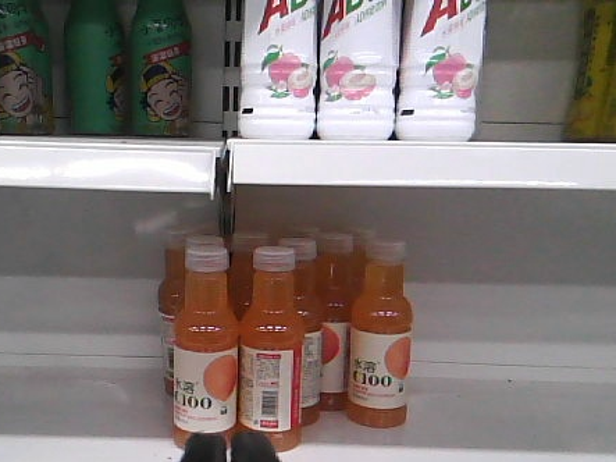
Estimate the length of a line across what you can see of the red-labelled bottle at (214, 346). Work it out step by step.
Real size ≈ 5.8 cm
Edge pixels: (176, 345), (237, 347)
Size in the image = √((237 - 176)² + (347 - 345)²) = 61 px
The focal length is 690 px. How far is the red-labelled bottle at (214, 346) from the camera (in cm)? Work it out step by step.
Depth = focal length × real size / size in the image = 690 × 5.8 / 61 = 65.6 cm
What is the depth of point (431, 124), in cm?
54.5
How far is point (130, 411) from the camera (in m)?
0.762
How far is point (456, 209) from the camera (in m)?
0.830
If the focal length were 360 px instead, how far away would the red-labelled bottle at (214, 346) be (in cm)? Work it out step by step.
Depth = focal length × real size / size in the image = 360 × 5.8 / 61 = 34.2 cm
